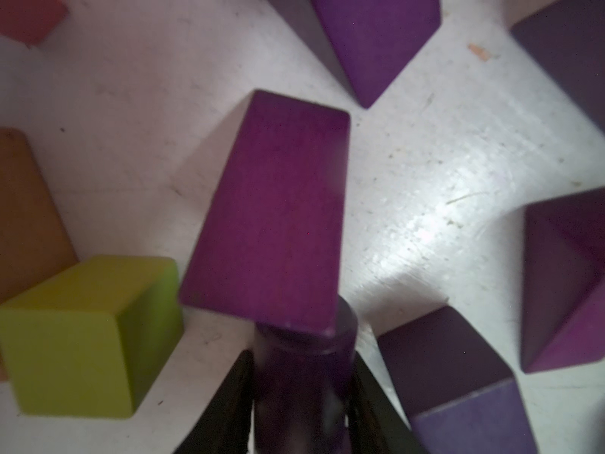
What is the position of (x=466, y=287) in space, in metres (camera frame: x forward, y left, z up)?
(0.089, -0.056, -0.020)

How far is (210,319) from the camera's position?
0.091 metres

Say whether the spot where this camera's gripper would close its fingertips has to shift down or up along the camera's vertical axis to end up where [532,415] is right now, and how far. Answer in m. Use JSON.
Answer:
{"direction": "down", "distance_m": 0.023}

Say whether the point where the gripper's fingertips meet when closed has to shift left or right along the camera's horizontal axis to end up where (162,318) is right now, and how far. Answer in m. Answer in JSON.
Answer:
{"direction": "left", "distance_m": 0.041}

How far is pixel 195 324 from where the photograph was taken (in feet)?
0.300

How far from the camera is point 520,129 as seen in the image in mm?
75

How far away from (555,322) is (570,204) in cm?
3.4

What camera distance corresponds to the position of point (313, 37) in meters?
0.065

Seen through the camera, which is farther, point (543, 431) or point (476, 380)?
point (543, 431)

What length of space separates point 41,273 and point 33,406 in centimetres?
3.1

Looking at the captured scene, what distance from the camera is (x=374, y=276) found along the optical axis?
0.287 feet

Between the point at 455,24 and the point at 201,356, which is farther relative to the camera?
the point at 201,356

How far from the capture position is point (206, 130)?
0.073 m

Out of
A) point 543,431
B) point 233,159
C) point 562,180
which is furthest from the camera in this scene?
point 543,431

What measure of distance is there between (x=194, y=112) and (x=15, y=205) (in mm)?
52

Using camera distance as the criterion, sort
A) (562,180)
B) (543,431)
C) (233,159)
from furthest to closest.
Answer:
1. (543,431)
2. (562,180)
3. (233,159)

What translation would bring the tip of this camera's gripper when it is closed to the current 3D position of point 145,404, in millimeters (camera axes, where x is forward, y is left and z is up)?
(6, 62, -18)

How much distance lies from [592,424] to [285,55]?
0.177m

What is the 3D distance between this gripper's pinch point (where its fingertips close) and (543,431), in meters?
0.107

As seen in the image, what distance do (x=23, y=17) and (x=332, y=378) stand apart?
0.112m

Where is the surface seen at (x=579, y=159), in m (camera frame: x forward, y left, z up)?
(0.077, -0.083, 0.019)

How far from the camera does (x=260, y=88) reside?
7.0 cm

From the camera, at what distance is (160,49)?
67mm

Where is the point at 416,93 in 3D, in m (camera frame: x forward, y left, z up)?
(0.072, -0.032, 0.035)

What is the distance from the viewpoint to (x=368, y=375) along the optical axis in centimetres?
8.1
